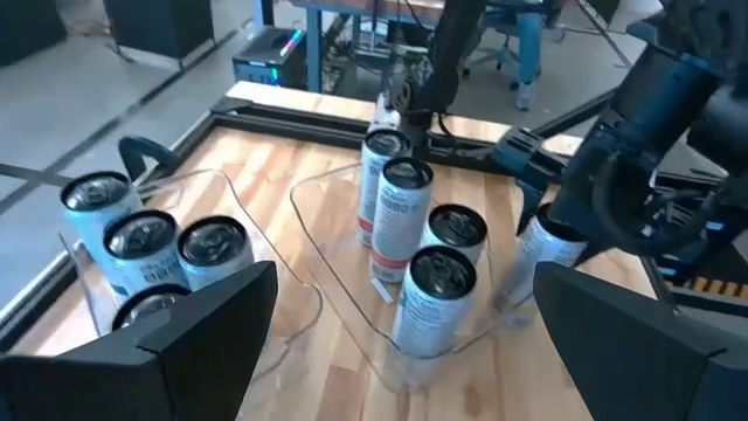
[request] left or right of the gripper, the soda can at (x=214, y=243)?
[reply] left
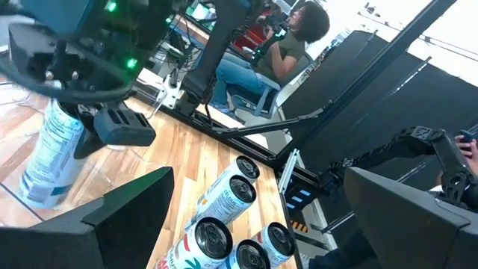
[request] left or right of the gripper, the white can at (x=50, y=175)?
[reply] left
